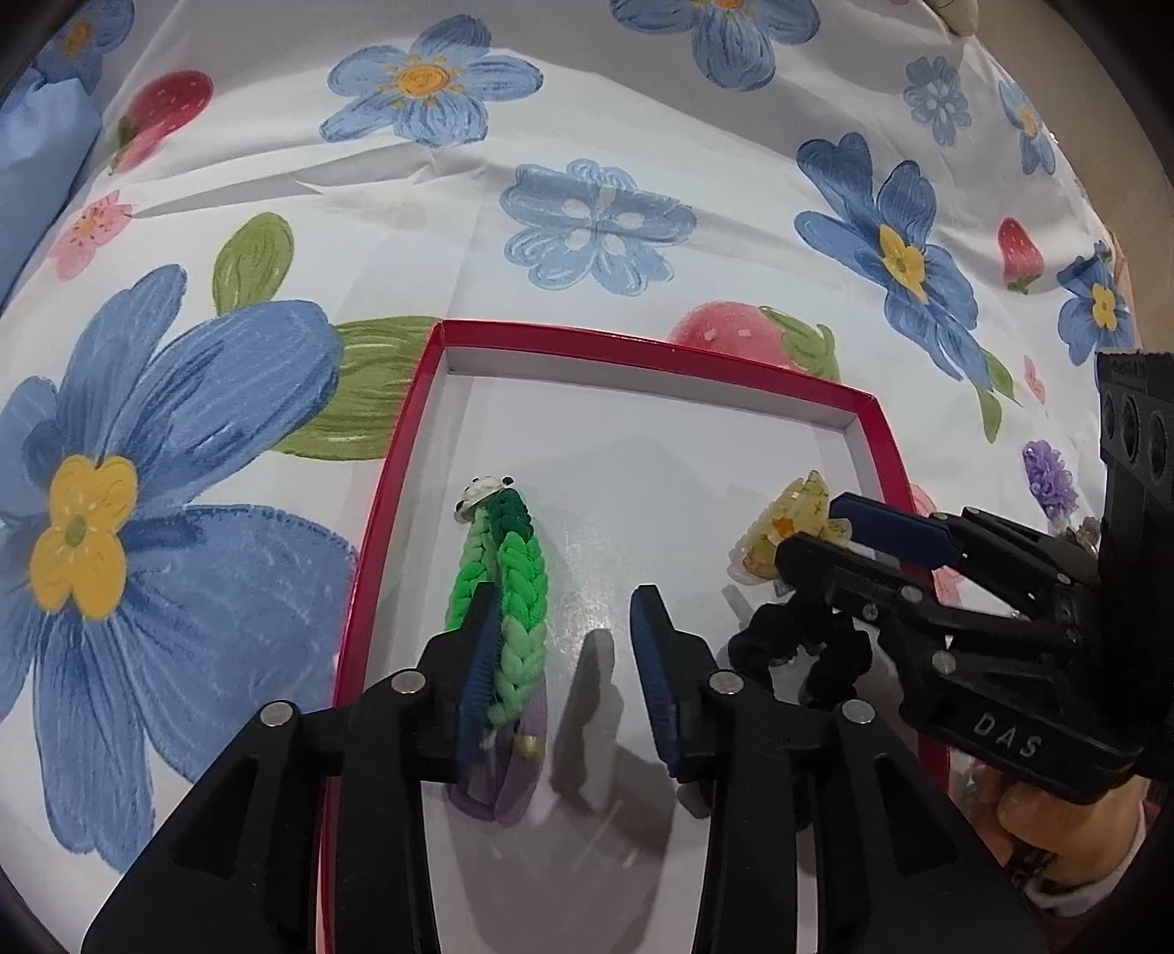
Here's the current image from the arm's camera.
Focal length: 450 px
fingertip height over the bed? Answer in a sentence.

The fingertips are 0.018 meters off the bed.

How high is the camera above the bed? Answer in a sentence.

The lens's height over the bed is 0.147 meters.

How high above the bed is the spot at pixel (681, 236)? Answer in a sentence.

The spot at pixel (681, 236) is 0.017 meters above the bed.

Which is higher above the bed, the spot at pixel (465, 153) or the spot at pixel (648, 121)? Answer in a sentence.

Of the spot at pixel (465, 153) and the spot at pixel (648, 121), the spot at pixel (648, 121) is higher.

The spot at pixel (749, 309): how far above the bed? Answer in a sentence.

Measured up from the bed, the spot at pixel (749, 309) is at 0.017 meters.

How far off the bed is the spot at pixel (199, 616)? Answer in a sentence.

Relative to the bed, the height of the spot at pixel (199, 616) is 0.000 meters.

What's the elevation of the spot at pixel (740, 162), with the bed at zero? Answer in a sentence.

Measured up from the bed, the spot at pixel (740, 162) is at 0.048 meters.

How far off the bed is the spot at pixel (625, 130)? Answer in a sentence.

The spot at pixel (625, 130) is 0.045 meters above the bed.

